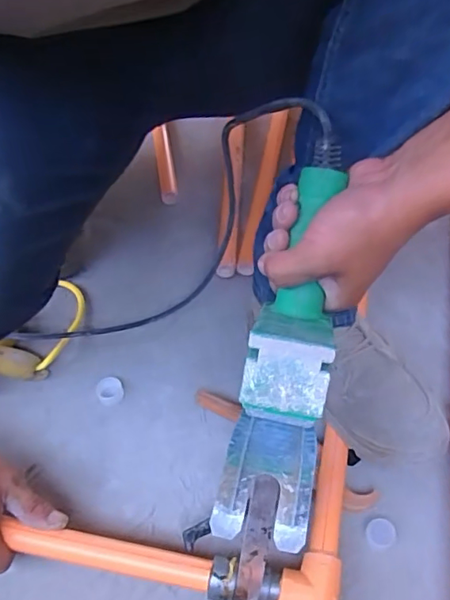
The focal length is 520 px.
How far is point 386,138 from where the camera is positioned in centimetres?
36.0

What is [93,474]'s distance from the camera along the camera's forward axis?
21.17 inches

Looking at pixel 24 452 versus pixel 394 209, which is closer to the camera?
pixel 394 209

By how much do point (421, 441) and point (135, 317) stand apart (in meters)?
0.39

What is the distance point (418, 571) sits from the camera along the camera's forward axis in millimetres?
463

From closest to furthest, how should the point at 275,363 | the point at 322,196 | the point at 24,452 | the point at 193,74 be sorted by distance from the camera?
the point at 275,363 → the point at 322,196 → the point at 193,74 → the point at 24,452

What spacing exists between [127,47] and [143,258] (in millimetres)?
337

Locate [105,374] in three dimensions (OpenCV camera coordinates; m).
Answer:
(-0.139, 0.088, 0.622)

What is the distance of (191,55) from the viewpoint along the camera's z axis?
48.1 centimetres

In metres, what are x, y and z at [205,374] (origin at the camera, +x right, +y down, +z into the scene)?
(-0.022, 0.088, 0.612)

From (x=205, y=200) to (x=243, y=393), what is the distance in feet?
1.74

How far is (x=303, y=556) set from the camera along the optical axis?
43.8 centimetres

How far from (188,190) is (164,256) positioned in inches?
5.09

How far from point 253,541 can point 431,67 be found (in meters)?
0.34

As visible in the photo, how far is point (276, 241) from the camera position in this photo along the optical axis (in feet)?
1.21

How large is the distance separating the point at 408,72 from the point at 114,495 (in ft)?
1.48

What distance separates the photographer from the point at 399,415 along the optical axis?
473 millimetres

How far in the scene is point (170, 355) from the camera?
2.091 ft

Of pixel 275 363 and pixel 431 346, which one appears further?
pixel 431 346

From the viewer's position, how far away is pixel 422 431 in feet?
1.51

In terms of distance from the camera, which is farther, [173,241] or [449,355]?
[173,241]

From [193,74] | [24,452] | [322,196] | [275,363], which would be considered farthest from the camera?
[24,452]

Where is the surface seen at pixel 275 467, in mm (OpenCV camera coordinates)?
(33, 111, 339)
